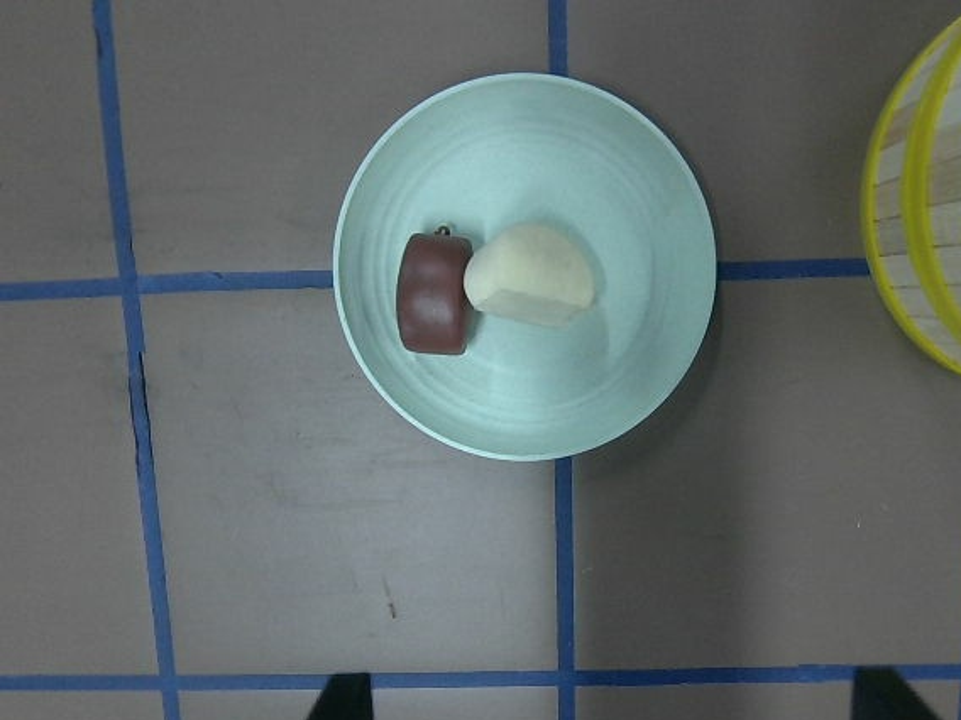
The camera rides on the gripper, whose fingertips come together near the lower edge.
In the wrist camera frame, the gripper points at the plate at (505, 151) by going up.
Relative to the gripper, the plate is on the left.
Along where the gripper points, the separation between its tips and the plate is 10.9 inches.
